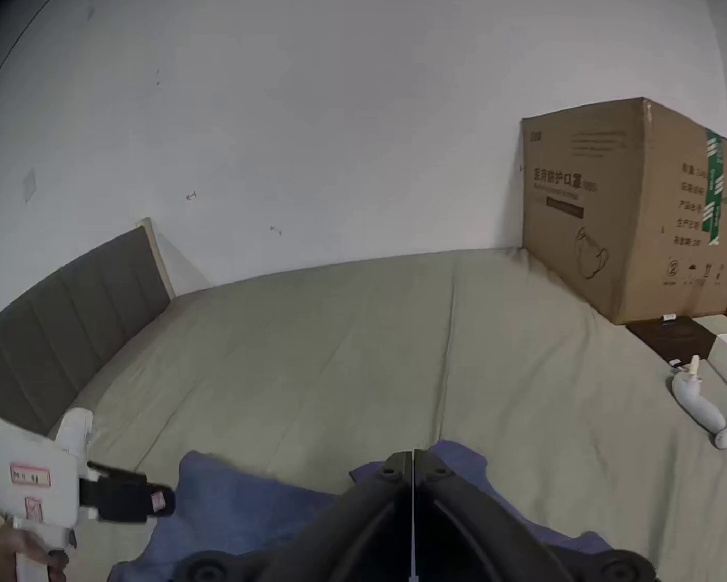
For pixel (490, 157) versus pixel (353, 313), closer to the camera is pixel (353, 313).
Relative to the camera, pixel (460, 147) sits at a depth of 0.923 meters.
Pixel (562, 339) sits 0.465 meters from the camera.
